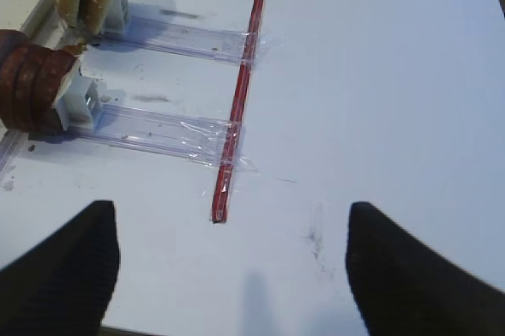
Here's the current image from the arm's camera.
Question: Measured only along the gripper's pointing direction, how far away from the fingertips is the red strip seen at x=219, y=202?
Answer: 6.3 in

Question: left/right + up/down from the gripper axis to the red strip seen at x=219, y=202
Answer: left by 0.3 in, then down by 3.8 in

